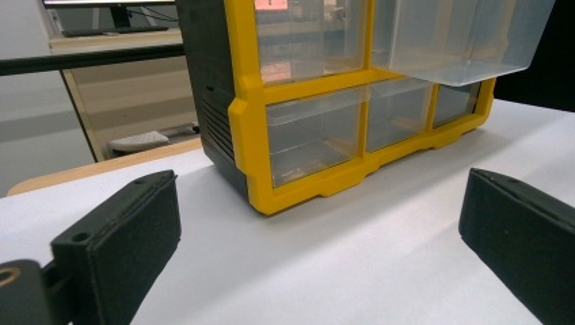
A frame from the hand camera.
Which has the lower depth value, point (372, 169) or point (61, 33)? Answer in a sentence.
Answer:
The nearer one is point (372, 169).
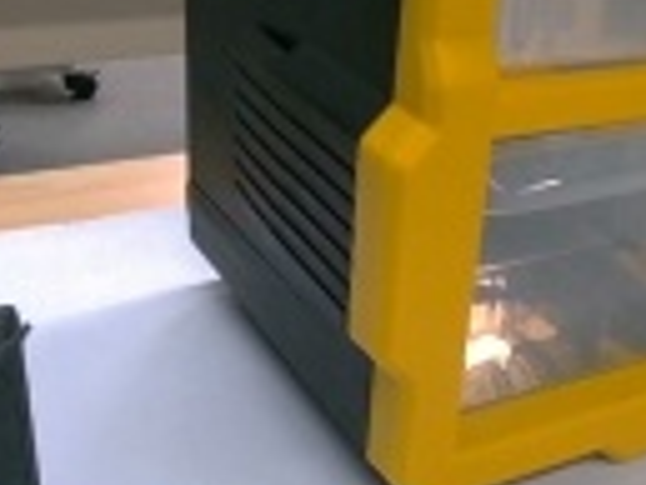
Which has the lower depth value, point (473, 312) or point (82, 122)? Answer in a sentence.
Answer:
The nearer one is point (473, 312).
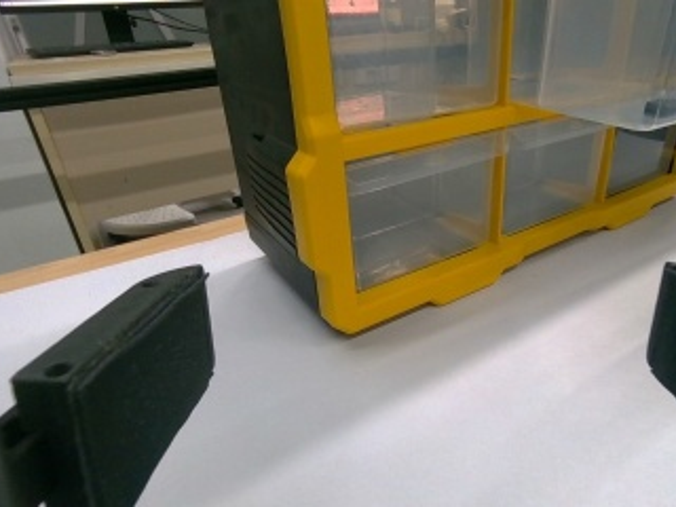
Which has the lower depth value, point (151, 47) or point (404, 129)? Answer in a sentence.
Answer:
The nearer one is point (404, 129).
